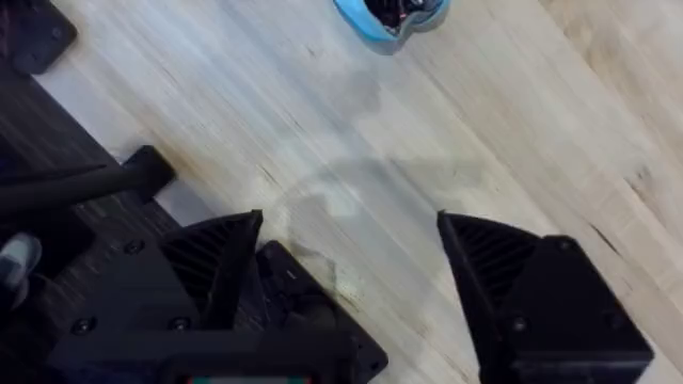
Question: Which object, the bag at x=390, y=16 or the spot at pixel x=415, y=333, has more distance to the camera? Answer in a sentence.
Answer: For the bag at x=390, y=16 versus the spot at pixel x=415, y=333, the deeper object is the spot at pixel x=415, y=333.

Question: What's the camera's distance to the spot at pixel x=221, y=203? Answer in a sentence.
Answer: Seen from the camera, the spot at pixel x=221, y=203 lies at a depth of 43.6 centimetres.

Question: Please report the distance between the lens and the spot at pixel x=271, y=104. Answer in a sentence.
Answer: The camera is separated from the spot at pixel x=271, y=104 by 42.1 centimetres.

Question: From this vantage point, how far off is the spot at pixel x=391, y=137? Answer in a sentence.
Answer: The spot at pixel x=391, y=137 lies at roughly 42.6 centimetres from the camera.

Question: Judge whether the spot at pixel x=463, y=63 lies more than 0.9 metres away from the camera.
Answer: no

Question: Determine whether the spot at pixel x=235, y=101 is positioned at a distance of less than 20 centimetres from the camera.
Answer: no

